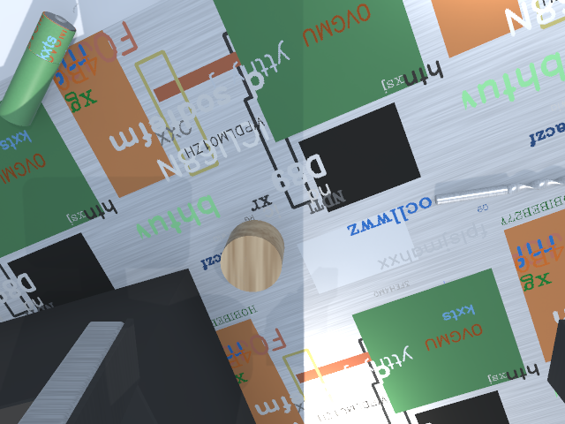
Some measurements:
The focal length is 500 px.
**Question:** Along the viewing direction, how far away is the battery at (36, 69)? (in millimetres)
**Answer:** Roughly 214 mm

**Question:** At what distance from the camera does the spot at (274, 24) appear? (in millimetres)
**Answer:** Roughly 215 mm

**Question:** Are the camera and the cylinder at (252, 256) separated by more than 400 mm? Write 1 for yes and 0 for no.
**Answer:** 0

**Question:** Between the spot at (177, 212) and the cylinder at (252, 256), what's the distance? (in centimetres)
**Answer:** Roughly 4.7 cm

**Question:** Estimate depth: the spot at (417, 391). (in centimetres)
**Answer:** Roughly 27.4 cm

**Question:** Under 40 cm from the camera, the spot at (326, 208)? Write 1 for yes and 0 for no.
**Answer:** 1

